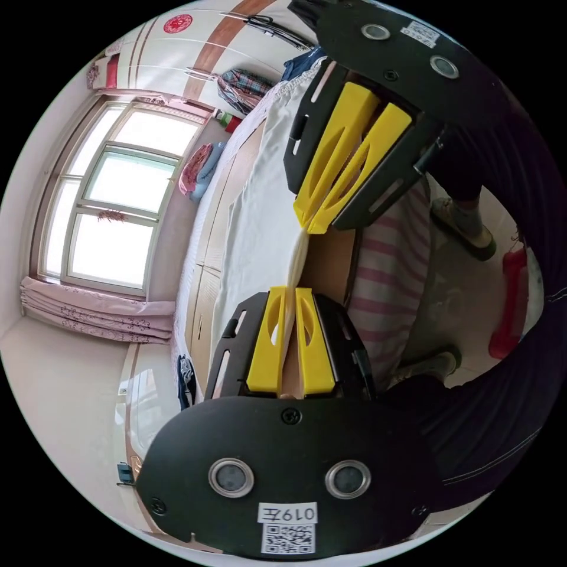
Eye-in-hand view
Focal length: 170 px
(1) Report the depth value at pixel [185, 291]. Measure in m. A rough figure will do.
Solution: 1.47m.
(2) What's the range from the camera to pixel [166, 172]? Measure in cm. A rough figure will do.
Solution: 189cm.
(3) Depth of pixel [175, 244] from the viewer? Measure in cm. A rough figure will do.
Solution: 206cm.
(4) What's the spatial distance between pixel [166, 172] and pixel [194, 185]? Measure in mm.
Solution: 1090mm.
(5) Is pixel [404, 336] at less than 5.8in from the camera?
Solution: No.
